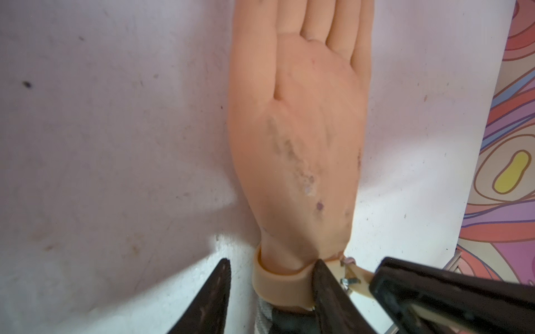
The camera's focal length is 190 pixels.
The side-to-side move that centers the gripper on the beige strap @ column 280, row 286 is 0.7 cm to the right.
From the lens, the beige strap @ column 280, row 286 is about 9.3 cm away.
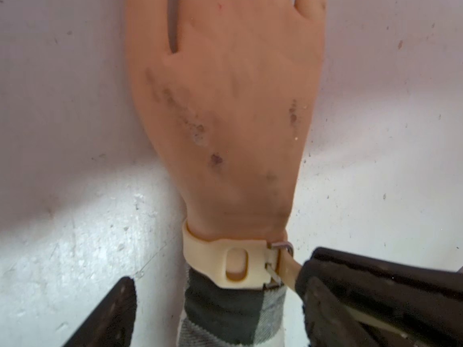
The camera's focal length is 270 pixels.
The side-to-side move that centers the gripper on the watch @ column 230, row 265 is 0.7 cm to the right.
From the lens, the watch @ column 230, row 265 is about 12.4 cm away.
